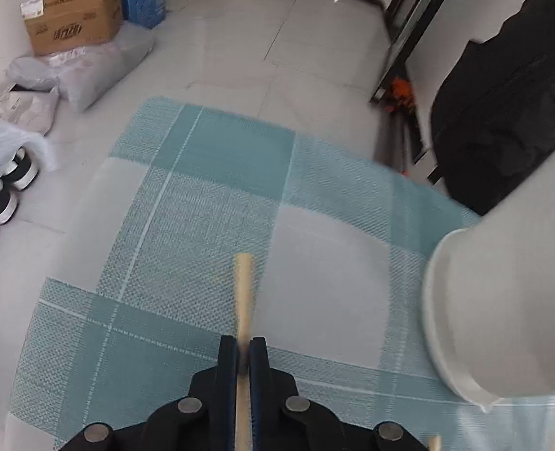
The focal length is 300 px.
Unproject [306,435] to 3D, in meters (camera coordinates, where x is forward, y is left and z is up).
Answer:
(0.062, -0.009, -0.052)

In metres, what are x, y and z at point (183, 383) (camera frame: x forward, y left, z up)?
(0.105, 0.038, -0.064)

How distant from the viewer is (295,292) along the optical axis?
0.448 ft

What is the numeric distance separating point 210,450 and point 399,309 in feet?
0.404

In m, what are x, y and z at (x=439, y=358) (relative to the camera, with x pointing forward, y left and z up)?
(0.130, -0.088, -0.065)

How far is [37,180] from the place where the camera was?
21.09 inches

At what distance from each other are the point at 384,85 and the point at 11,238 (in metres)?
1.134

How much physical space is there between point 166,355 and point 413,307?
0.427ft

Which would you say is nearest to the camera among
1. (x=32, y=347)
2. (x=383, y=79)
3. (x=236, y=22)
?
(x=32, y=347)

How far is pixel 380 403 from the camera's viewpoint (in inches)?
4.82

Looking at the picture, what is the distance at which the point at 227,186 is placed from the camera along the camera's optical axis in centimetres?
15.2

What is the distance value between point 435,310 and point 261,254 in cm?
9.6

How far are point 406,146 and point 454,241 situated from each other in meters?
0.767

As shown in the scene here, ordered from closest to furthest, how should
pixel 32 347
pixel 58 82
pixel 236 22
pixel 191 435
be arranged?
pixel 191 435 → pixel 32 347 → pixel 58 82 → pixel 236 22

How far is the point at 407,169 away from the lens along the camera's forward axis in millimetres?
784

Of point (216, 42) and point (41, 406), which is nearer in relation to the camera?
point (41, 406)

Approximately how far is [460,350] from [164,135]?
0.195m

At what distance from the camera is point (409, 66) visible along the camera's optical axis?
39.95 inches

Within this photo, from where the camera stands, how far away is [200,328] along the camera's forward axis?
0.118 m

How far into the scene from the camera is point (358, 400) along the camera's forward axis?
12.1 centimetres

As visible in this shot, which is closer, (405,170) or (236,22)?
(405,170)

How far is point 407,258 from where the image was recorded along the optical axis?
0.164 m

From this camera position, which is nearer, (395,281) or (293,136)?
(395,281)
